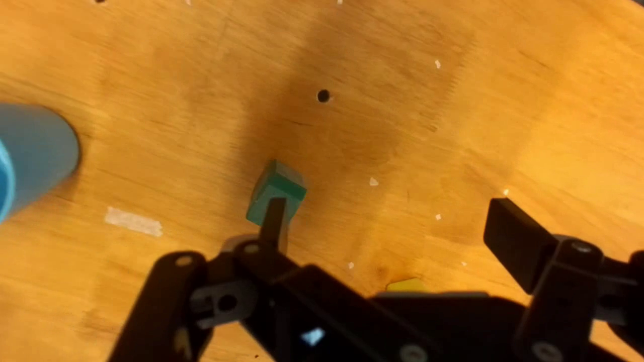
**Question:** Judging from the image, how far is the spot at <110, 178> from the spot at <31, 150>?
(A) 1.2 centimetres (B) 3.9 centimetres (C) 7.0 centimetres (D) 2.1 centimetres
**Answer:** C

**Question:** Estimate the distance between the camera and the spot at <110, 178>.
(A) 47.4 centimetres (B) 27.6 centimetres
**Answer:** B

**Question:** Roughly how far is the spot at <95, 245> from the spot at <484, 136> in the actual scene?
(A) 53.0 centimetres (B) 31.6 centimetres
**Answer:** B

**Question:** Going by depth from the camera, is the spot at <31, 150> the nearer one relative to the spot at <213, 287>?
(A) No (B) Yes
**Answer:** A

